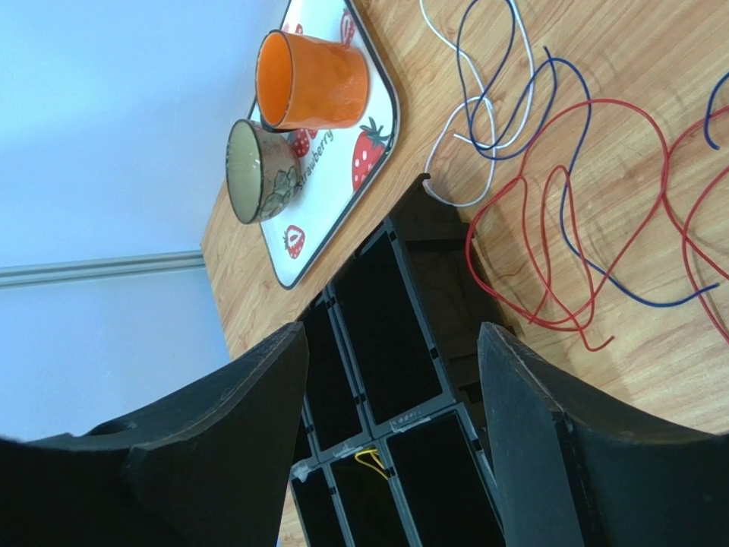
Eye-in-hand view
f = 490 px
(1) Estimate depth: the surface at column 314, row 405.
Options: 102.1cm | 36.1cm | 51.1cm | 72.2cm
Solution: 51.1cm
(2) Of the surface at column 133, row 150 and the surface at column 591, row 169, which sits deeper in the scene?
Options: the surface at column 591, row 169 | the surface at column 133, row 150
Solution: the surface at column 133, row 150
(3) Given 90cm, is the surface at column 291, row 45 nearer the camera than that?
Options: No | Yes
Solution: Yes
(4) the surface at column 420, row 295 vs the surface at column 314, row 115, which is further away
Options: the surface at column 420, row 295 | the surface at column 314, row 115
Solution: the surface at column 314, row 115
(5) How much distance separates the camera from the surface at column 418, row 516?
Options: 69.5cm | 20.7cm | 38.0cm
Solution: 38.0cm
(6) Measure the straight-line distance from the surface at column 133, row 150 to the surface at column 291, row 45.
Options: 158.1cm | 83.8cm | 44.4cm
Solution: 44.4cm
